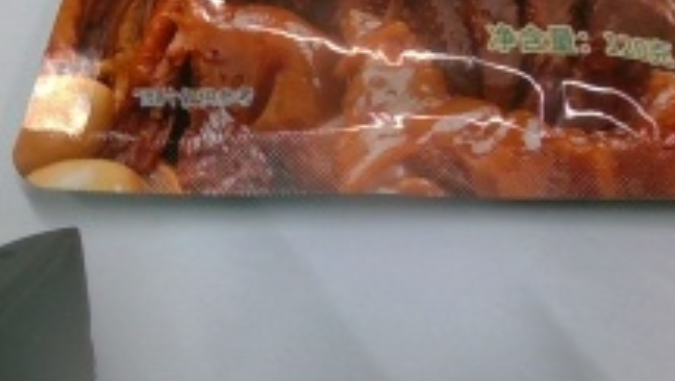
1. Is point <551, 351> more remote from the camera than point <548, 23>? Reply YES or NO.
NO
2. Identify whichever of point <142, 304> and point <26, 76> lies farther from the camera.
point <26, 76>
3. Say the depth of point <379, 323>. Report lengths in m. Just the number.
0.131
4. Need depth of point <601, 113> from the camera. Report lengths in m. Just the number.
0.144
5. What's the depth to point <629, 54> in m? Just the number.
0.150
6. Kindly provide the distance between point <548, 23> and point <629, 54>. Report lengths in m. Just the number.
0.019
